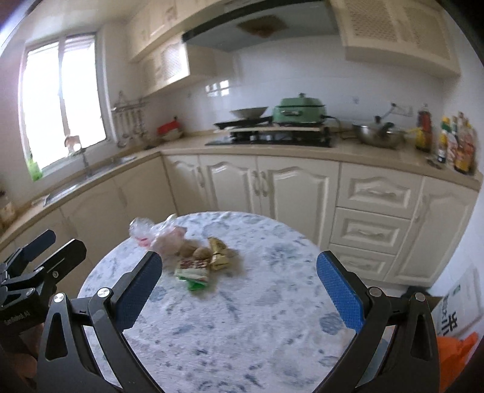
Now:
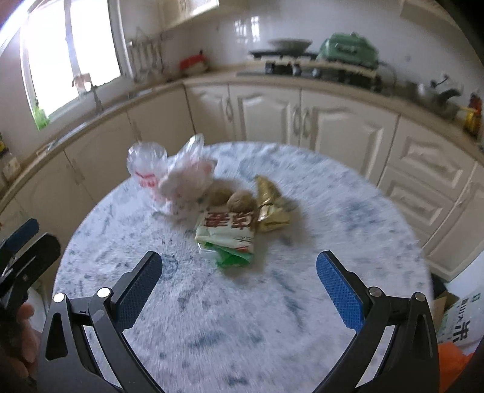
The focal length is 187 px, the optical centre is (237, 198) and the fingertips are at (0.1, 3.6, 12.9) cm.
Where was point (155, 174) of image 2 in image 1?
[148, 238]
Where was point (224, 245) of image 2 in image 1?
[191, 277]
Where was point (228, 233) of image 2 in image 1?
[193, 271]
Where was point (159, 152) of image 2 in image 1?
[150, 224]
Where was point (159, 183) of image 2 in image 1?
[151, 244]
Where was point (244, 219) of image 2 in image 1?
[203, 263]
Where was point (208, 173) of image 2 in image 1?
[181, 236]
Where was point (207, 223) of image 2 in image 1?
[181, 267]
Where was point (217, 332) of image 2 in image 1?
[189, 325]
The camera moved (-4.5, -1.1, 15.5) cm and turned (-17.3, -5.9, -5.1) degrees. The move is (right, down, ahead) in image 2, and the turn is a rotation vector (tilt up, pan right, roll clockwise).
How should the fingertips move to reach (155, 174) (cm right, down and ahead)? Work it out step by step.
In image 1: (148, 238)
Lens distortion: too large to triangulate
Depth ≈ 24.2 cm
Right of the camera ≈ -11.4 cm
Down from the camera ≈ -3.3 cm
From the fingertips = (right, down, depth) - fingertips = (-11.4, -3.3, 24.2) - (0.1, 3.6, 12.9) = (-11.5, -6.9, 11.3) cm
Is that point where the fingertips would close? no
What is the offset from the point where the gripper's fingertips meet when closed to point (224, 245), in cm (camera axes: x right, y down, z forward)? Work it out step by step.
In image 1: (191, 277)
Lens distortion: too large to triangulate
Depth ≈ 18.9 cm
Right of the camera ≈ -1.3 cm
Down from the camera ≈ 4.9 cm
From the fingertips = (right, down, depth) - fingertips = (-1.3, 4.9, 18.9) - (0.1, 3.6, 12.9) = (-1.4, 1.3, 6.0) cm
Is that point where the fingertips would close? no
